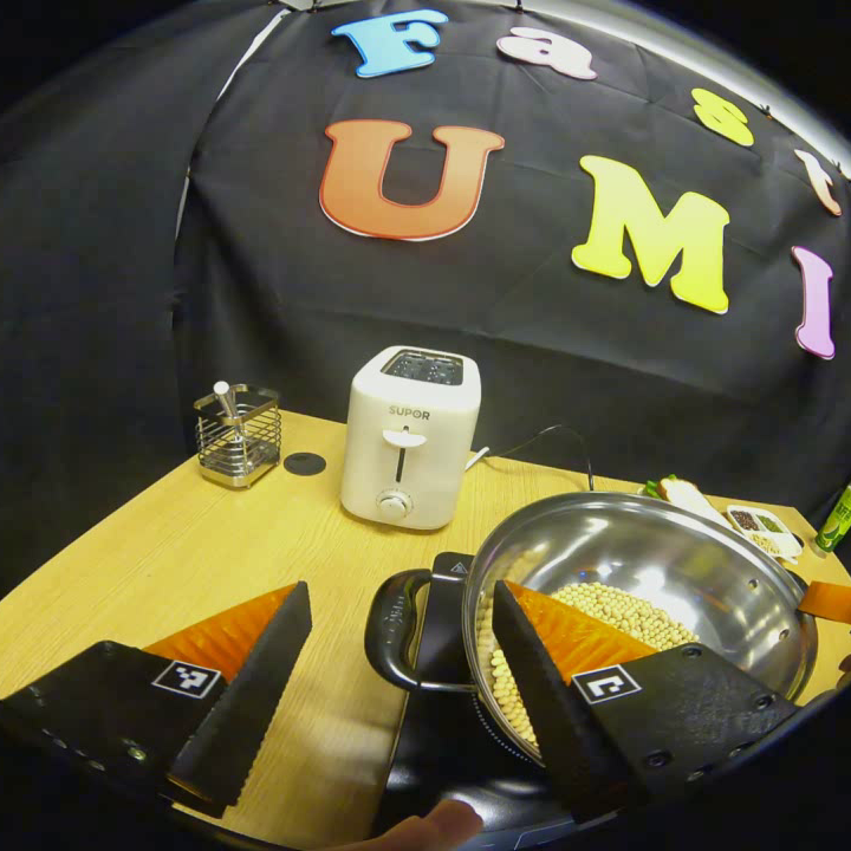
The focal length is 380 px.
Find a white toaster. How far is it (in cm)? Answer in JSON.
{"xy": [416, 388], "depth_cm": 31.6}
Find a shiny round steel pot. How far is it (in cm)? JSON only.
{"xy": [595, 536], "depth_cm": 25.9}
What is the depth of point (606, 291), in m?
0.53
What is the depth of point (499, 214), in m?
0.50
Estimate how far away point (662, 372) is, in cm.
55.4
